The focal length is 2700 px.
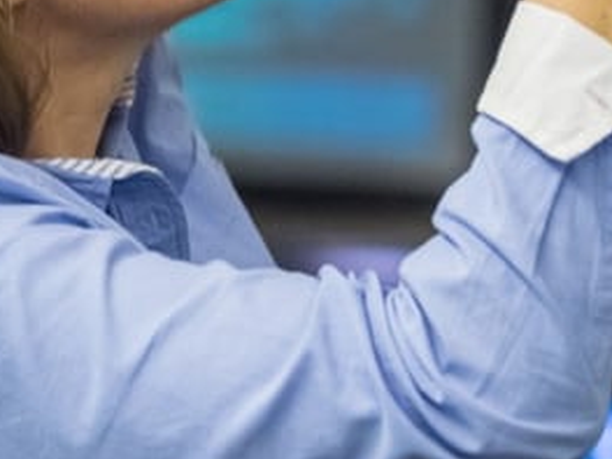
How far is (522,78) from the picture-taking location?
138 centimetres

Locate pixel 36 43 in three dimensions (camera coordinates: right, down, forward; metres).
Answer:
(-0.16, -0.11, 1.63)

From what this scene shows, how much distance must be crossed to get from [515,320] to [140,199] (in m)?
0.39

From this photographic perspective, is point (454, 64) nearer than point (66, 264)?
No

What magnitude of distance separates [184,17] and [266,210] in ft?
20.9

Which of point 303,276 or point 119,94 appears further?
point 119,94

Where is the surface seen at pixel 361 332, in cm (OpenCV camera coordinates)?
(3, 5, 137)

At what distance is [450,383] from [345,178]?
21.7 feet

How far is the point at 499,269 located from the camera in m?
1.35

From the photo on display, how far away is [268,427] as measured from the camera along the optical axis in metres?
1.37

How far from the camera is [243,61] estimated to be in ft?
25.7

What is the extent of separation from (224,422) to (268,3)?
21.0 ft

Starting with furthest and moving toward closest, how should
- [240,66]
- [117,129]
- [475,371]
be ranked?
[240,66]
[117,129]
[475,371]

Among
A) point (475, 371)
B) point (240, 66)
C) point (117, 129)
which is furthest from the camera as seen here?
point (240, 66)

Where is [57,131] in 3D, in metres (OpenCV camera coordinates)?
(-0.15, -0.06, 1.66)

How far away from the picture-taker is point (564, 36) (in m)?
1.39

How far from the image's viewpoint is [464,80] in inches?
314

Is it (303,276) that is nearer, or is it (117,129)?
(303,276)

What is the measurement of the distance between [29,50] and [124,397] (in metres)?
0.31

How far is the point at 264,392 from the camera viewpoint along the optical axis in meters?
1.37

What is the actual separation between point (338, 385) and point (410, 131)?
663cm

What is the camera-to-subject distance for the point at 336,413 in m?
1.36

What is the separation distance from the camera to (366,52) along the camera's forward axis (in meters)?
7.86
